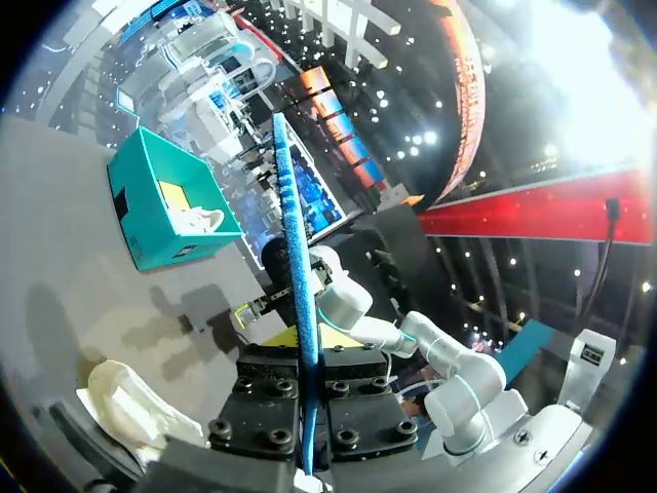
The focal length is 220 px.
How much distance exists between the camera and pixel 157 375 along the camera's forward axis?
23.7 cm

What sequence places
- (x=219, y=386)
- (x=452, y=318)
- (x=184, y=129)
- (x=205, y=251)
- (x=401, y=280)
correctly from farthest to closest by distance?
(x=184, y=129) → (x=452, y=318) → (x=401, y=280) → (x=205, y=251) → (x=219, y=386)

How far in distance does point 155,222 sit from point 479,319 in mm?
7231

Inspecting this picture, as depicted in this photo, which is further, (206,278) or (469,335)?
(469,335)

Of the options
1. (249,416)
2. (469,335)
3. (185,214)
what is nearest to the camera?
(249,416)

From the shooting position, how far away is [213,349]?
42.6 cm

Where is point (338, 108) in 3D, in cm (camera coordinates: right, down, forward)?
(51.3, -425.5, 575.2)

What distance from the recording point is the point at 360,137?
6.038 metres

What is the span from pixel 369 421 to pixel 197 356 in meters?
0.457

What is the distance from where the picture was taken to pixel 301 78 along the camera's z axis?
5.331m

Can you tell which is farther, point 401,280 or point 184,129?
point 184,129

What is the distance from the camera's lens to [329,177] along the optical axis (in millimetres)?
6138

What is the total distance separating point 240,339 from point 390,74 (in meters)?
5.862

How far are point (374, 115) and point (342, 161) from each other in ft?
5.637

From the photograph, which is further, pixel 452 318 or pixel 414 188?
pixel 414 188

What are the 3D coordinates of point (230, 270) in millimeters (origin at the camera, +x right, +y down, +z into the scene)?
(-339, 92, 757)

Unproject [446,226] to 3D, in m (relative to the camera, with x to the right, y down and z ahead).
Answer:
(2.710, -0.426, 4.180)

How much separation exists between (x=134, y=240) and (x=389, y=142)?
6.286 metres

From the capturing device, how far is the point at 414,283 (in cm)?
249.5

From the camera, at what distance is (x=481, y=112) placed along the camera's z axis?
83.91 inches

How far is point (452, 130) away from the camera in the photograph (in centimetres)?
345.5

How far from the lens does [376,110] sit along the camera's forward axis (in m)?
5.082

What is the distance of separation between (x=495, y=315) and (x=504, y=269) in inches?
61.90
